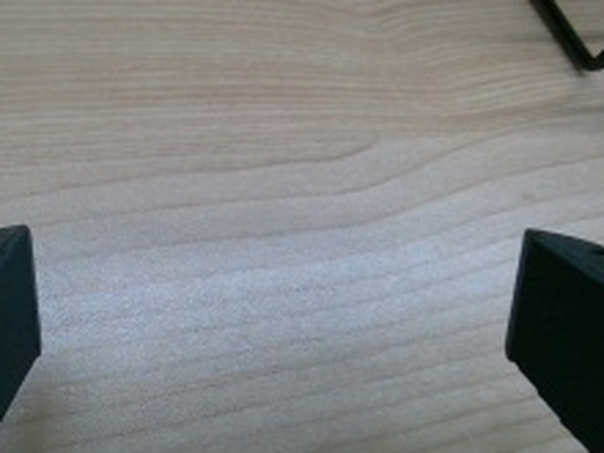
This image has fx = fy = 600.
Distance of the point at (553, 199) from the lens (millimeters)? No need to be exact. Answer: 163 mm
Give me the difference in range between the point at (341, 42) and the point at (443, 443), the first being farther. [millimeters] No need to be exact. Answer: 52 mm
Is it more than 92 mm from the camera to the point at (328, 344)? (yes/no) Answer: yes
